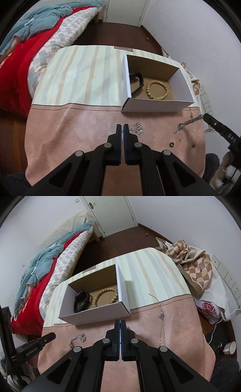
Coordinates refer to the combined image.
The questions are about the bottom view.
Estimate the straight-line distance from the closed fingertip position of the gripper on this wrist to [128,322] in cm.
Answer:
8.6

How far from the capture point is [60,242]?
1397 millimetres

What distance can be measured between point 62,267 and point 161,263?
655 millimetres

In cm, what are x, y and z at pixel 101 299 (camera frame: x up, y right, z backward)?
(-0.3, -5.7, -27.5)

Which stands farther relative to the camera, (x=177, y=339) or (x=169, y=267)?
(x=169, y=267)

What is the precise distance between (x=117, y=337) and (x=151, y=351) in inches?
1.38

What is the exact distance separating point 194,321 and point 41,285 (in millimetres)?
773

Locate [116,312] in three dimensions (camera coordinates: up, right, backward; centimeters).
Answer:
(-2.9, -0.8, -19.3)

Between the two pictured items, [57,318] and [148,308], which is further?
[57,318]

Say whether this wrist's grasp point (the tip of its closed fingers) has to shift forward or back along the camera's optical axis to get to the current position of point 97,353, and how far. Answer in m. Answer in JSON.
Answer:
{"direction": "back", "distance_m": 0.069}

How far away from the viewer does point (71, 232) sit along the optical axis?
4.278 ft

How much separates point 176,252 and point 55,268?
0.91 meters

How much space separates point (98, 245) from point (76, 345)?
1.95m

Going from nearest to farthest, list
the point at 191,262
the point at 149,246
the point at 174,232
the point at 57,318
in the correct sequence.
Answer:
the point at 57,318 < the point at 191,262 < the point at 174,232 < the point at 149,246

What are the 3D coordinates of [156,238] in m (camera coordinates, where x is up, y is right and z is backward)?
(0.589, 0.358, -0.725)

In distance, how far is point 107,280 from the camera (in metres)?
0.27

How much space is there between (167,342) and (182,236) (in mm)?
1013

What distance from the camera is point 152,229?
4.001 ft

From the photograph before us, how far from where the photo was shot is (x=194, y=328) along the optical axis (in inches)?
5.76

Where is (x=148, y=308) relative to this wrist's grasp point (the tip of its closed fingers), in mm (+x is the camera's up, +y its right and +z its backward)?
(14, 66, -83)

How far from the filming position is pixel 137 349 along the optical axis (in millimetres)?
69

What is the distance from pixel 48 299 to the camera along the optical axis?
1.358 feet

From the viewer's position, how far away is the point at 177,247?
48.1 cm

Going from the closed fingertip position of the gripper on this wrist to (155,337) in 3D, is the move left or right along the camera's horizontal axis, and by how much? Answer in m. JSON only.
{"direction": "right", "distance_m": 0.073}

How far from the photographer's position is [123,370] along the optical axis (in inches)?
6.09

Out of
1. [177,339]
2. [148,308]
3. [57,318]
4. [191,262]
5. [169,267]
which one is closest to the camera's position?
[177,339]

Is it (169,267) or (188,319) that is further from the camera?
(169,267)
